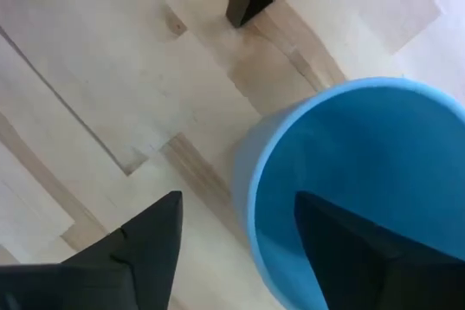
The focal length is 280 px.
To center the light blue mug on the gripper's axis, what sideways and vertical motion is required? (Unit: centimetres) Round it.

7 centimeters right and 1 centimeter up

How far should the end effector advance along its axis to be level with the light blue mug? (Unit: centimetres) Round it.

4 centimeters

